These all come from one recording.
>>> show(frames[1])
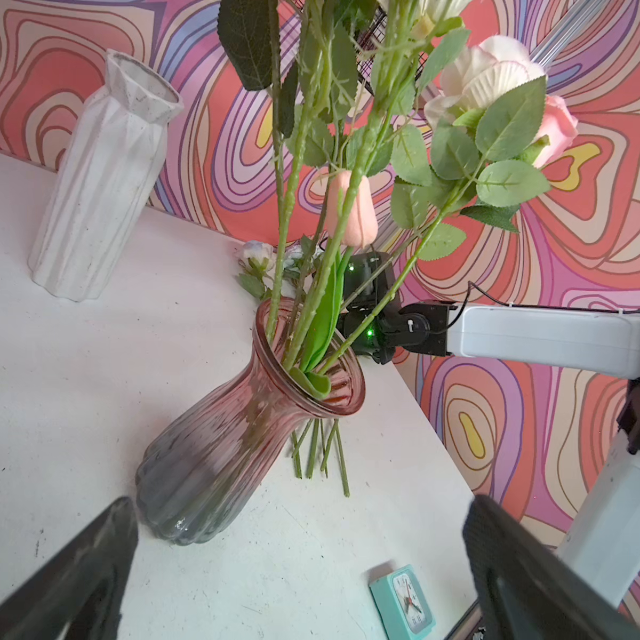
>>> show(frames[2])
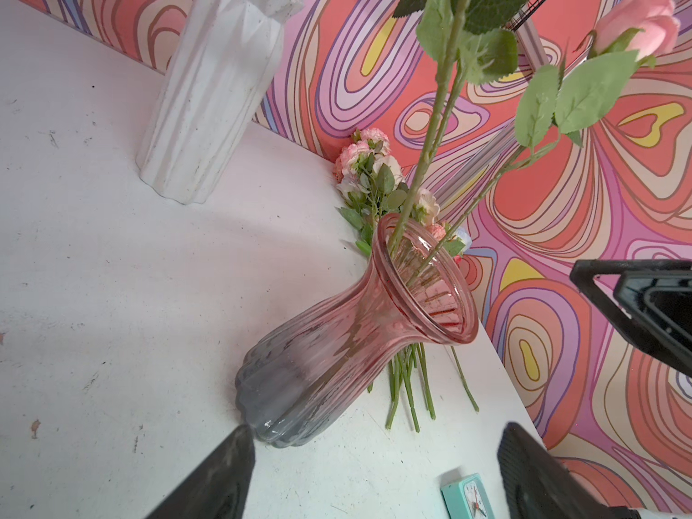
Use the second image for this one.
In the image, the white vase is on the left.
